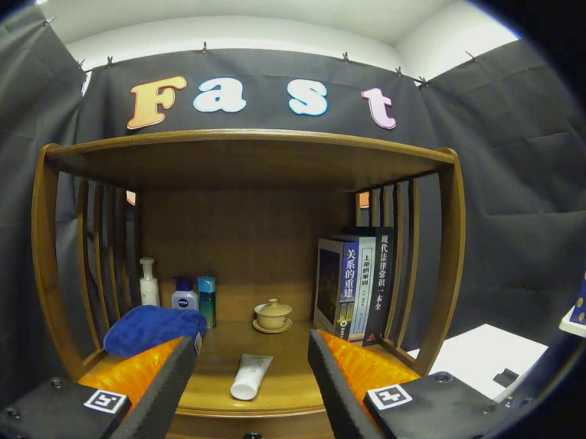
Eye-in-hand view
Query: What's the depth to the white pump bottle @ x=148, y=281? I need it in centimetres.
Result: Its depth is about 50.9 cm.
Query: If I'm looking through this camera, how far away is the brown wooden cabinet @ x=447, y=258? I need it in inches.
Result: It's roughly 12.2 in from the lens.
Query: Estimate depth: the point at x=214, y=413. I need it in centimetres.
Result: Maybe 22.4 cm.
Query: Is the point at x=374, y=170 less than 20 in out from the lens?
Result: yep
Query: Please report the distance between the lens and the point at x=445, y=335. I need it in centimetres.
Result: 29.0 cm.
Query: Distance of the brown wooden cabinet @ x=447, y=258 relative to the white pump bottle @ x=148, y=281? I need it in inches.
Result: 24.1 in
